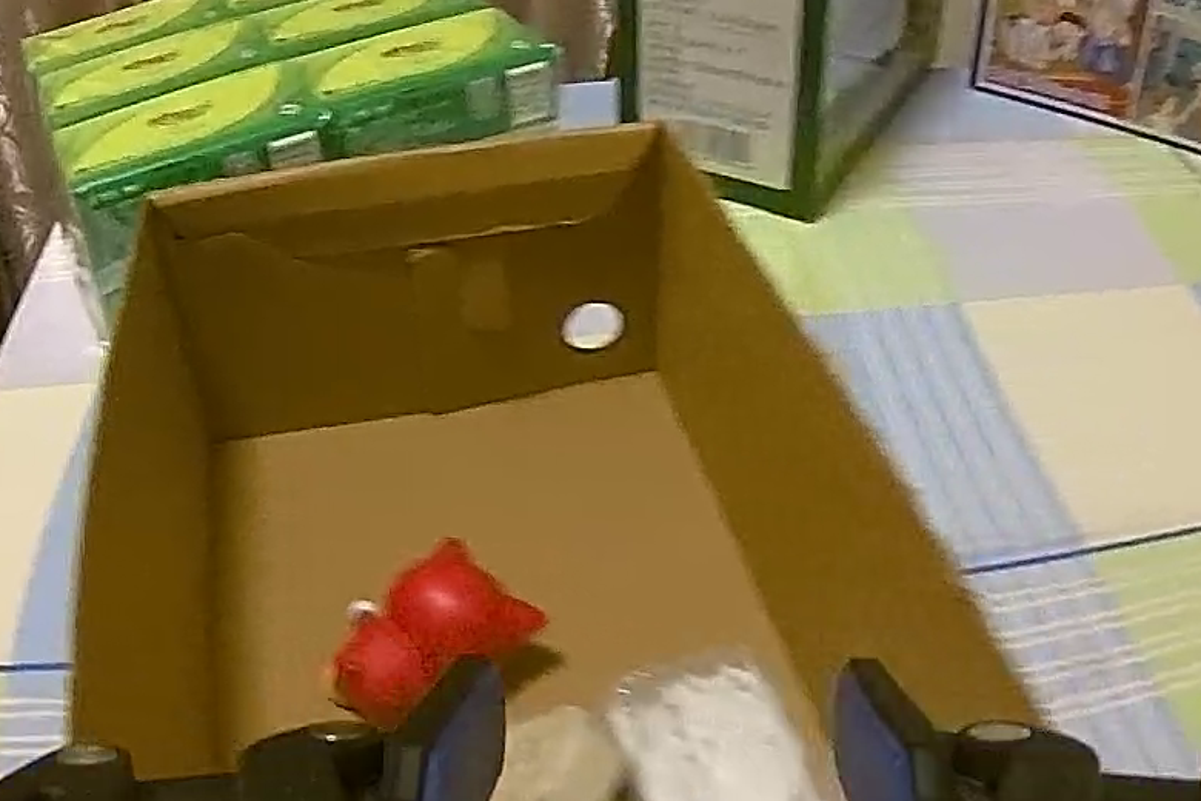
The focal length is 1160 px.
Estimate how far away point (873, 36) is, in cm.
64.0
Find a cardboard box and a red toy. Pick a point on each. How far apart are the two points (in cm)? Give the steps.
Cardboard box: at (339, 370), depth ≈ 47.6 cm
Red toy: at (442, 613), depth ≈ 37.0 cm
Offset across the image ≈ 10.6 cm
Depth offset = 47.6 − 37.0 = 10.6 cm
Total distance = √(offset across the image² + depth offset²) = √(10.6² + 10.6²) = 15.0 cm
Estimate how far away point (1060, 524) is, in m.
0.464
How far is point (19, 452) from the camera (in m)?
0.477
